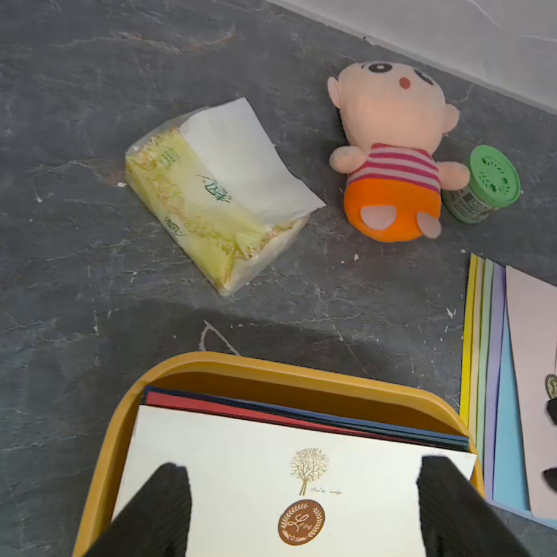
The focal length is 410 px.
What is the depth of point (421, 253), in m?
0.428
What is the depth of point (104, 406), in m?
0.275
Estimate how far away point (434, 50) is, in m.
0.574
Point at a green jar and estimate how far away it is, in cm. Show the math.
Pixel: (490, 191)
Opposite edges: (460, 220), (507, 158)
Apparent span = sqrt((507 - 460)^2 + (220 - 158)^2) = 78 px
Physical span: about 8.1 cm
Distance = focal length * physical span / apparent span = 410 * 8.1 / 78 = 42.6 cm
